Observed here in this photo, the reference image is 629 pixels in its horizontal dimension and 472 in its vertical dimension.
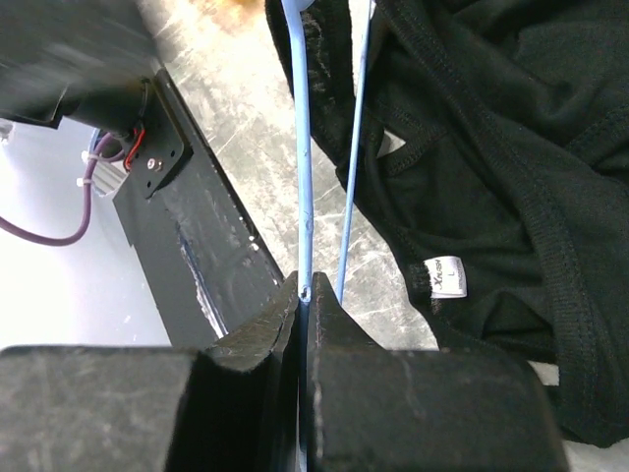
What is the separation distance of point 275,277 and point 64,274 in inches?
12.30

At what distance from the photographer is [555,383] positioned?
177 mm

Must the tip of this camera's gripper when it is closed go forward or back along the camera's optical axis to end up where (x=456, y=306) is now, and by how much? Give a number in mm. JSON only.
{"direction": "forward", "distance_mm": 43}

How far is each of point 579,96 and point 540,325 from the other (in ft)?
0.33

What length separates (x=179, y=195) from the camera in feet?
1.13

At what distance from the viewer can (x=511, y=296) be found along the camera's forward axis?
0.18 meters

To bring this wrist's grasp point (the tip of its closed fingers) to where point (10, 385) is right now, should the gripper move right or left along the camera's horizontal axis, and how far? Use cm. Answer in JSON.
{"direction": "left", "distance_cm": 2.1}

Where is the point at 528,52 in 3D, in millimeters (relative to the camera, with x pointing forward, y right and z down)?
(188, 101, -89)

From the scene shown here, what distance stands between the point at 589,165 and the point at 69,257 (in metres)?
0.49

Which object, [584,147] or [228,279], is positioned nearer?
[584,147]

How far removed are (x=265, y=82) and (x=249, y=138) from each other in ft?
0.15

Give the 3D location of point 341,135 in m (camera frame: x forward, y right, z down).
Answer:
(0.225, 0.011, -0.058)

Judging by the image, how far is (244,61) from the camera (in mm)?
324

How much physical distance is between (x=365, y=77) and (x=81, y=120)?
0.880 feet

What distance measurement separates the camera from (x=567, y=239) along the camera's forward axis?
6.21 inches

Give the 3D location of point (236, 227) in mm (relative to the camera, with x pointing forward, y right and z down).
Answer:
(302, -67, -5)

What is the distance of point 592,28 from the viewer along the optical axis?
0.538ft

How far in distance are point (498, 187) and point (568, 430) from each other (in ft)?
0.35

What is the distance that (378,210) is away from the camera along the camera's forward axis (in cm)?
22.8

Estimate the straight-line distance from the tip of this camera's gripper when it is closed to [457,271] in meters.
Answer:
0.09

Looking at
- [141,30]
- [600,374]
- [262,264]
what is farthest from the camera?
[262,264]

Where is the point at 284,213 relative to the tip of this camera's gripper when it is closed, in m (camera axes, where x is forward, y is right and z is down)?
(0.131, -0.022, -0.033)

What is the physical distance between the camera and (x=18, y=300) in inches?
19.73

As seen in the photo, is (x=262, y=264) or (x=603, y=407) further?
(x=262, y=264)

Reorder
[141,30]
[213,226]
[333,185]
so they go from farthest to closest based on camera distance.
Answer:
[213,226]
[333,185]
[141,30]

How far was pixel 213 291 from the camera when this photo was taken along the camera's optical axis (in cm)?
30.3

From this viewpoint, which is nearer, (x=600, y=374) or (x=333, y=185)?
(x=600, y=374)
